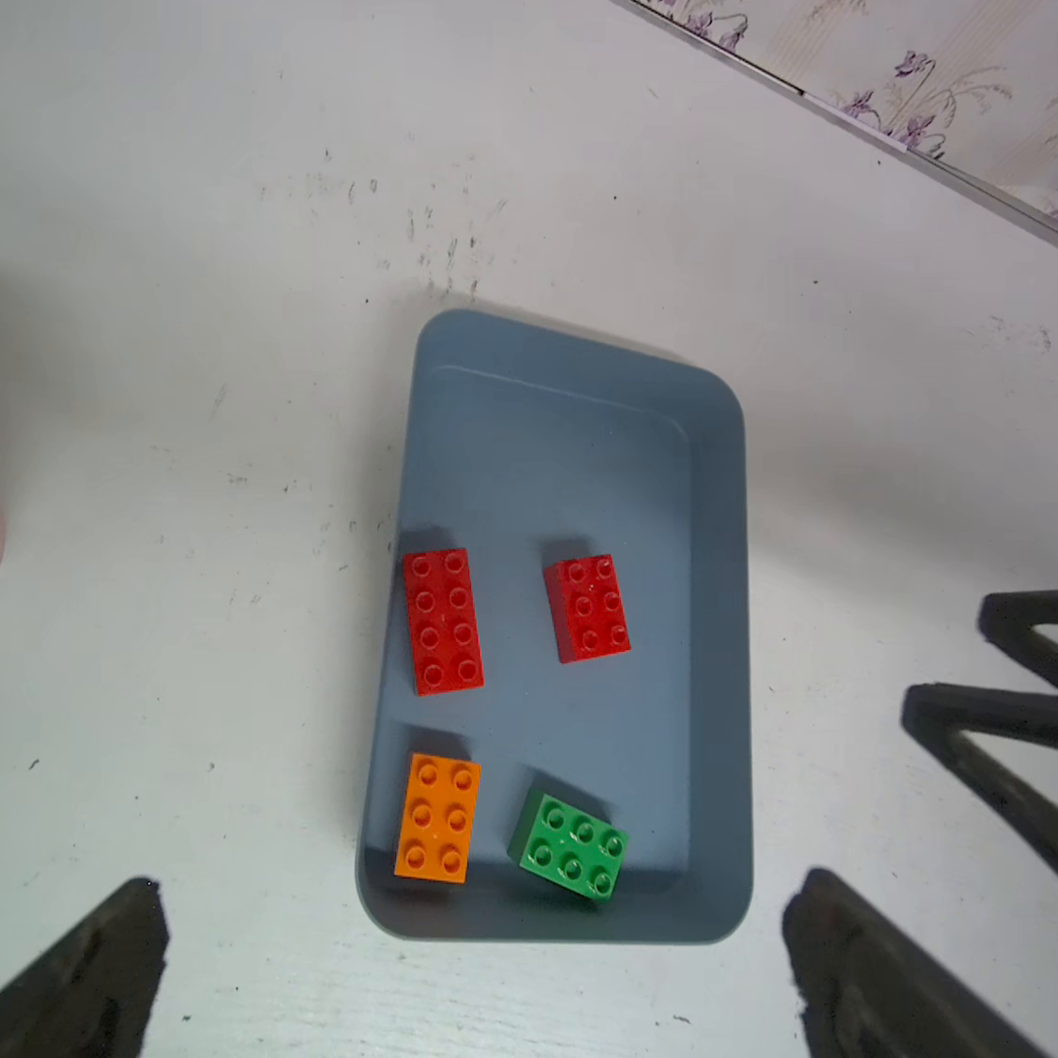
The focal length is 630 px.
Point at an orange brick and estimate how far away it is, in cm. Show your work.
Location: (446, 780)
Endpoints: (403, 814), (472, 825)
Apparent span = √((472 − 403)² + (825 − 814)²) = 70 px
Real span ≈ 3.1 cm
Depth = focal length × real span / apparent span = 630 × 3.1 / 70 = 27.9 cm
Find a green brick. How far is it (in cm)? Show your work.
Location: (564, 846)
Endpoints: (519, 823), (618, 871)
Apparent span = √((618 − 519)² + (871 − 823)²) = 110 px
Real span ≈ 5.2 cm
Depth = focal length × real span / apparent span = 630 × 5.2 / 110 = 29.8 cm
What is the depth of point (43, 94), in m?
0.33
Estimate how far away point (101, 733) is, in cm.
27.2
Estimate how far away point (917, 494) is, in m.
0.43
